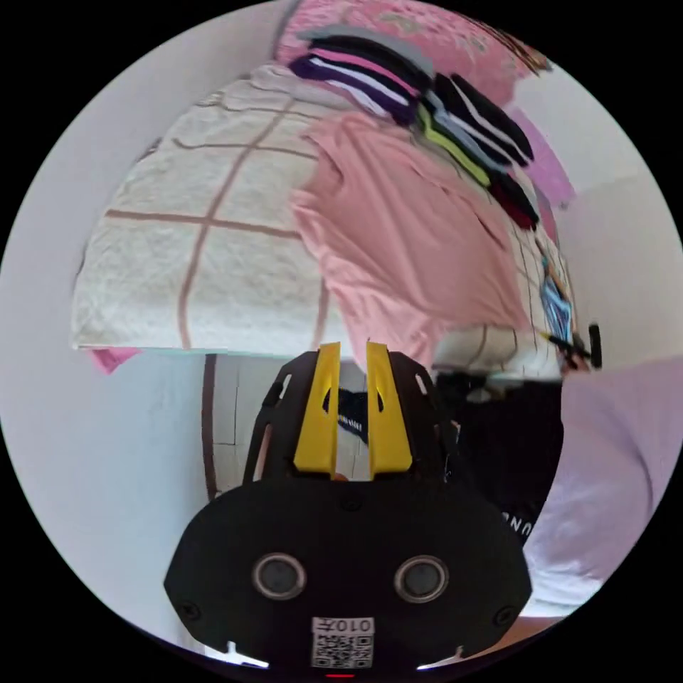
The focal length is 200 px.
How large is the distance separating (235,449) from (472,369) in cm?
127.2

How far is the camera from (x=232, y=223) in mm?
249

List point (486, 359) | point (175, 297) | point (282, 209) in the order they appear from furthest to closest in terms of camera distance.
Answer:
1. point (486, 359)
2. point (282, 209)
3. point (175, 297)

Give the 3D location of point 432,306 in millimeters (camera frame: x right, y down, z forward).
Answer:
(177, -82, 370)

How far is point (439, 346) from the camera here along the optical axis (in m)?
0.394

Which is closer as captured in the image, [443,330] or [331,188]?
[331,188]

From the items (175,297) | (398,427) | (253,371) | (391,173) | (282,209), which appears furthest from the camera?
(253,371)

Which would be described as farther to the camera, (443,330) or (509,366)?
(509,366)

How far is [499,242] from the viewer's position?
0.492 metres

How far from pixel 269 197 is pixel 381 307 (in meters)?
0.279

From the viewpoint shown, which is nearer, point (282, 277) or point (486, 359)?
point (282, 277)

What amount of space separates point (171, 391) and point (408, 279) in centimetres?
79.1

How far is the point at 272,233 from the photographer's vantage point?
0.274 metres

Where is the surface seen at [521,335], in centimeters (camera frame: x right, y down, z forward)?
(60.5, -4.3, 51.3)

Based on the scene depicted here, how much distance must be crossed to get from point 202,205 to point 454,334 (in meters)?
0.548

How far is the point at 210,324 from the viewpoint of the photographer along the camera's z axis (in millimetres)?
246

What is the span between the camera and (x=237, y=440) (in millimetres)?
1028

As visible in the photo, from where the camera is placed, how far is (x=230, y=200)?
24.6 cm

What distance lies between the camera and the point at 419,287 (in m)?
0.358

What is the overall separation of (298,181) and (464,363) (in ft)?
1.796

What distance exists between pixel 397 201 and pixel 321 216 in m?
0.186

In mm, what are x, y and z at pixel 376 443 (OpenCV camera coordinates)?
(12, 35, 68)

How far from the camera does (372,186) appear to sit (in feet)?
1.092
